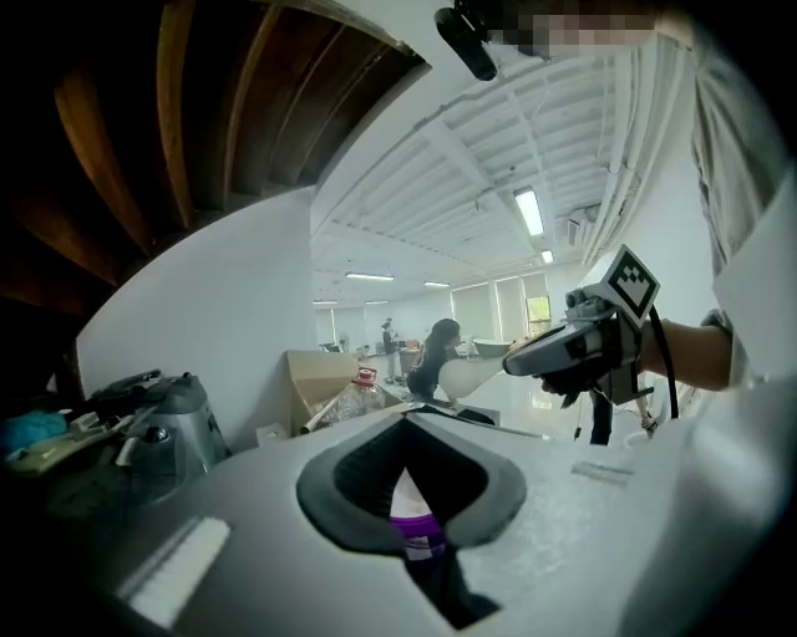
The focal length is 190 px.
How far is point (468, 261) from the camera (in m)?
4.18
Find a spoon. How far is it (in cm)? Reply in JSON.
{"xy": [468, 375], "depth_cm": 20.8}
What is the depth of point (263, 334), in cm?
111.8
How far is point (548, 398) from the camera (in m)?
2.43
